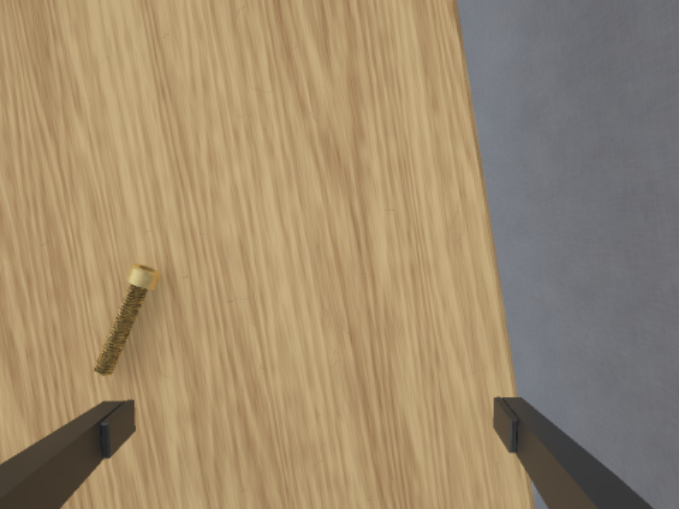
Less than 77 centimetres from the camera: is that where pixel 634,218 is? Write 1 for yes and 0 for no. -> 1
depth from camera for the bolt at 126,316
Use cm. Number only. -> 16.6
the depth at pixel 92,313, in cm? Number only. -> 17.4
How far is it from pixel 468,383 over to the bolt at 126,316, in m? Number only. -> 0.113
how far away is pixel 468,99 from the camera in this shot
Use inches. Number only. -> 6.5
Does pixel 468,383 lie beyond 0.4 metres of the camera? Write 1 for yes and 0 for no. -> 0
